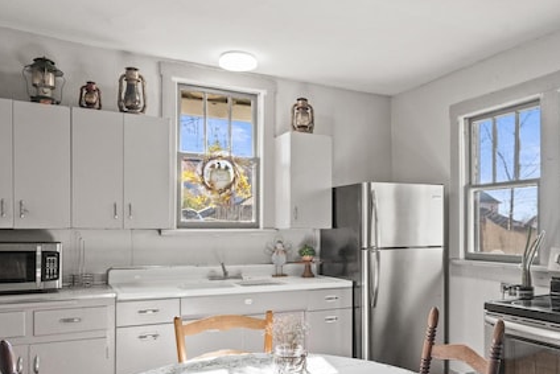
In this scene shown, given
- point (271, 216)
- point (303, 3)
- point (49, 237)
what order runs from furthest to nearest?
point (271, 216), point (49, 237), point (303, 3)

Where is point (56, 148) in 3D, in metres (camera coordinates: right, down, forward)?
(-1.45, -0.24, 3.38)

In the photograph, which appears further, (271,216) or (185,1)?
(271,216)

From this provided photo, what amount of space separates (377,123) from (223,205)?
5.86ft

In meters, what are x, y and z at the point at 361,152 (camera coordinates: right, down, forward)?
(0.80, -0.33, 4.84)

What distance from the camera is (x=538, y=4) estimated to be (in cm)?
294

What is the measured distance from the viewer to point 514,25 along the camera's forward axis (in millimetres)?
3255

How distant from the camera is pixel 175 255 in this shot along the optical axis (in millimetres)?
3968

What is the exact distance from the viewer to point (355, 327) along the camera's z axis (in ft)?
12.8

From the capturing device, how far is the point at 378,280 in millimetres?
3863

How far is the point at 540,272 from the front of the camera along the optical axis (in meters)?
3.25

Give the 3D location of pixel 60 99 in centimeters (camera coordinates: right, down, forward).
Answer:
(-156, -61, 372)

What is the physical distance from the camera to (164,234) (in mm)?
3950

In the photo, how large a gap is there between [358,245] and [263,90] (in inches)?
62.1

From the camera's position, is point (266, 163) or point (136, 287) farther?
point (266, 163)

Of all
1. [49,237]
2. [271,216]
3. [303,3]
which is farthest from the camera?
[271,216]

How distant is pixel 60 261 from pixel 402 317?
2.54 meters

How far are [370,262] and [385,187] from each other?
24.0 inches

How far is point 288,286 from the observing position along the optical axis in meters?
3.70

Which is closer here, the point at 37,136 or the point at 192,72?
the point at 37,136

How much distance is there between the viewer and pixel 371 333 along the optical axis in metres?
3.81

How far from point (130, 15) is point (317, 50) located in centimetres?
134

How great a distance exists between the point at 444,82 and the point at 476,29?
995 mm
